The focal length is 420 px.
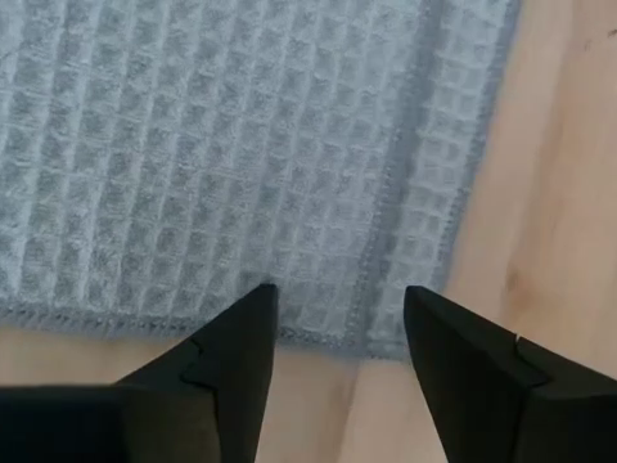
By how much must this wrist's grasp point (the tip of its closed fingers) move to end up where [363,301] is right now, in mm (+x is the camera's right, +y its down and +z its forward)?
(7, 0, 11)

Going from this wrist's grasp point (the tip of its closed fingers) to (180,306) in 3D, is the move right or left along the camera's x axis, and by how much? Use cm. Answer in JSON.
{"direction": "left", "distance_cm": 4.1}

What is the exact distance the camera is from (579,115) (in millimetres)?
136

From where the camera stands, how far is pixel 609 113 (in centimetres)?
14.0

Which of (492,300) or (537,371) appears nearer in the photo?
(537,371)

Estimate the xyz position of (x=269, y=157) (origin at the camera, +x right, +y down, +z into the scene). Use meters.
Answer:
(-0.010, -0.019, 0.106)

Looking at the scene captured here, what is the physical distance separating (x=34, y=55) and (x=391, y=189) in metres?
0.091

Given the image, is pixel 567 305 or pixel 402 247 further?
pixel 567 305

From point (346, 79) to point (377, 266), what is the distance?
5.2cm

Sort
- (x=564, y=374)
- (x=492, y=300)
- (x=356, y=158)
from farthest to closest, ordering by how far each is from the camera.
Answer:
(x=492, y=300)
(x=356, y=158)
(x=564, y=374)

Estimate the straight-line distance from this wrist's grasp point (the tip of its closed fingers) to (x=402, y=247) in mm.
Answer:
27

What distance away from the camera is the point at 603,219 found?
0.477 ft

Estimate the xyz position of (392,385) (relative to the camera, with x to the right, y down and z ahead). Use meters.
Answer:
(0.026, 0.047, 0.128)

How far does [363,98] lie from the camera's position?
11.2 cm

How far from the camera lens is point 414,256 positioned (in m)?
0.124

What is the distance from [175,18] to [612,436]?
4.24 inches

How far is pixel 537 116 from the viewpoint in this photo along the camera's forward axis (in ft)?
0.428

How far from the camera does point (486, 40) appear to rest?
0.121 metres

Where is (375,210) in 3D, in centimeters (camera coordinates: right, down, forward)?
(1.9, -0.6, 11.8)

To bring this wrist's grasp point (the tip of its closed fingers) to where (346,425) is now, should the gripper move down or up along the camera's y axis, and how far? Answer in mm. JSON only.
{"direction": "down", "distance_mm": 38}

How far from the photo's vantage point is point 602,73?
0.136 meters

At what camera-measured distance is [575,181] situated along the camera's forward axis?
13.9 cm

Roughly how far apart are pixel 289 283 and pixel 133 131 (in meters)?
0.054

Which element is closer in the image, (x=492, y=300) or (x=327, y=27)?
(x=327, y=27)

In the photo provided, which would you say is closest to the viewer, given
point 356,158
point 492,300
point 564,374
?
point 564,374

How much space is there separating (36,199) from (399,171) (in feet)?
0.298
